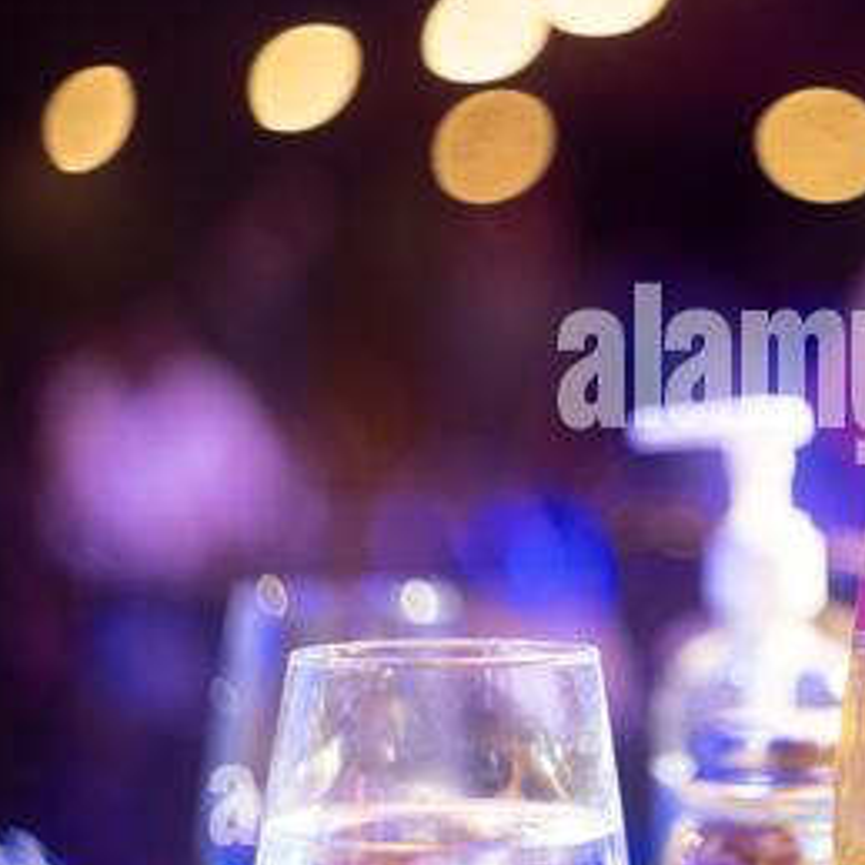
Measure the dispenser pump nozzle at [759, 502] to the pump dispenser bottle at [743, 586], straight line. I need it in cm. 5.5 cm
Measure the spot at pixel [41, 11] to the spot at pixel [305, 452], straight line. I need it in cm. 19.0 cm
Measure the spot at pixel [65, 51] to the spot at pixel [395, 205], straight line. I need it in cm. 13.7 cm
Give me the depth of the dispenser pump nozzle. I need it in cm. 66.7 cm
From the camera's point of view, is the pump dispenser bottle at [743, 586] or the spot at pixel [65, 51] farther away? the spot at pixel [65, 51]
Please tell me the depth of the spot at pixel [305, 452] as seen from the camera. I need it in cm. 91.3 cm
